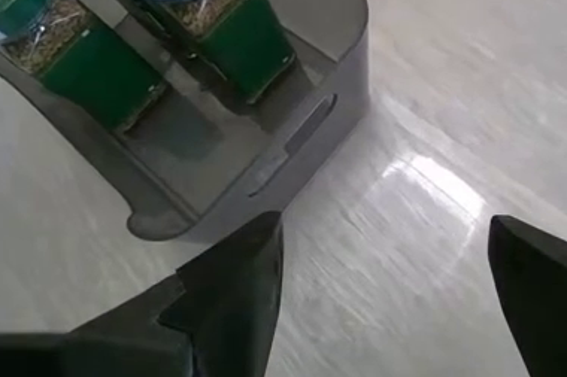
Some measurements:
Should a stitched panorama frame go on the left or right edge to reveal more space on the side of the gripper opposite the green-lidded spice jar at pixel [3, 3]?
Right

Quick one, camera's view: which side of the green-lidded spice jar at pixel [3, 3] is closer to the gripper, right or left?
Right

